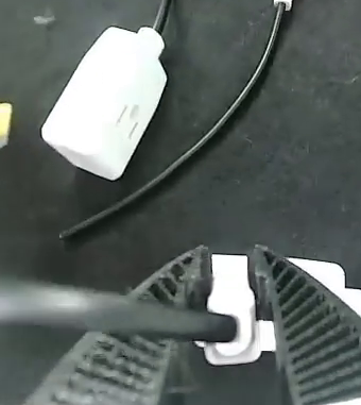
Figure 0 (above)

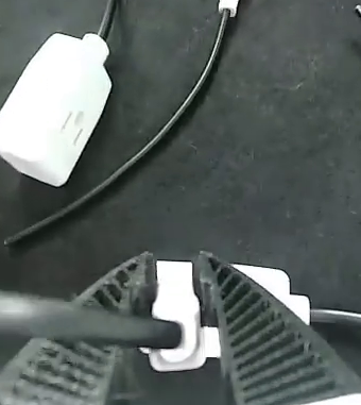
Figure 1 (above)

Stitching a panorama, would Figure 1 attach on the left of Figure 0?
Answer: no
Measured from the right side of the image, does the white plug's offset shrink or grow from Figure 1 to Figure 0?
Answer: shrink
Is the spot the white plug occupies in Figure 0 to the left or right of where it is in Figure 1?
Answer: right
